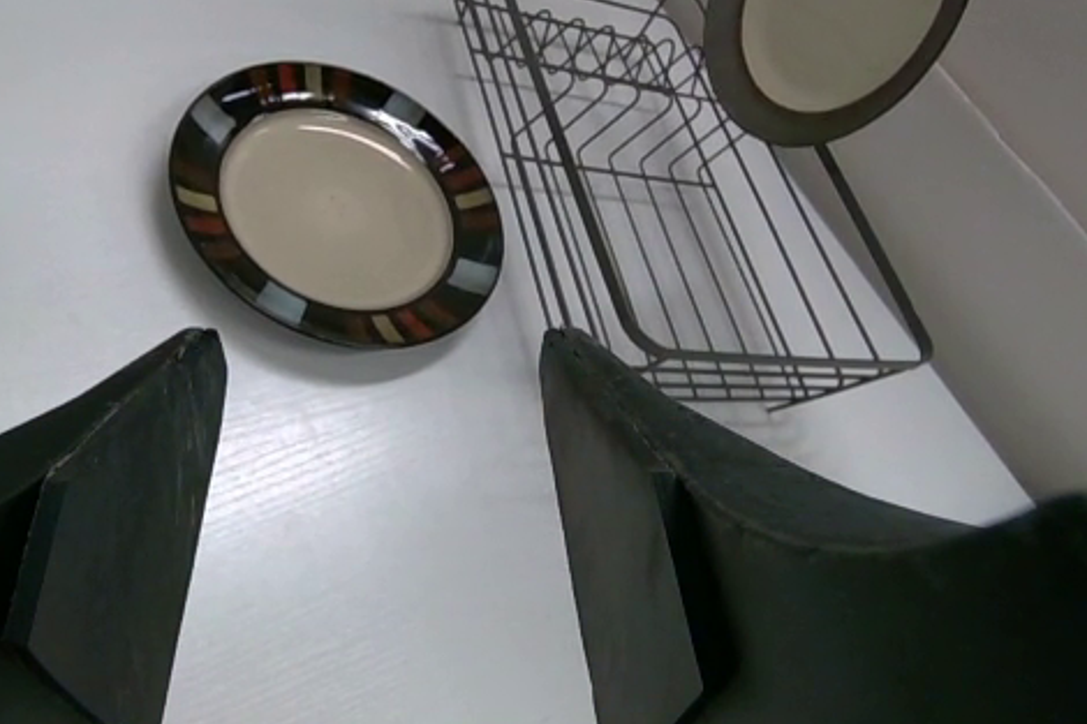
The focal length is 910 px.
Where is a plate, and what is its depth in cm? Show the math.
Position in the image: (331, 202)
Edges: (189, 107), (482, 302)
Apparent size = √((482 - 189)² + (302 - 107)²) = 352 px
Real size ≈ 21.6 cm
Distance from the camera = focal length · real size / apparent size = 910 · 21.6 / 352 = 55.8 cm
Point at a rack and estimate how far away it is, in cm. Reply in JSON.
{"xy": [676, 244], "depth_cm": 71.9}
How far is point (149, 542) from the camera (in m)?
0.109
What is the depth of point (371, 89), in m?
0.633
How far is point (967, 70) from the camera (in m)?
0.748
